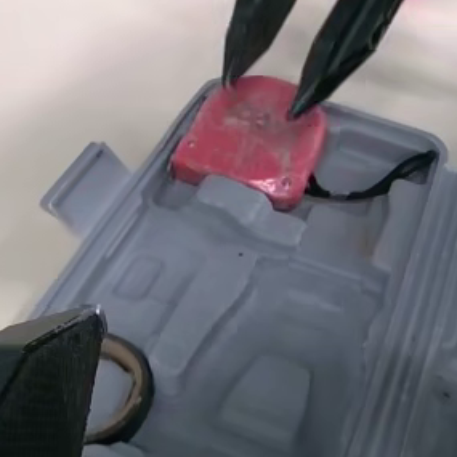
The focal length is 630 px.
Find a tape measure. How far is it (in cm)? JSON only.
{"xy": [250, 140], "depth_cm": 27.7}
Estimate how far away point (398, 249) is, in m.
0.251
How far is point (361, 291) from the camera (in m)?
0.245
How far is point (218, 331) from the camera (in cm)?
23.0
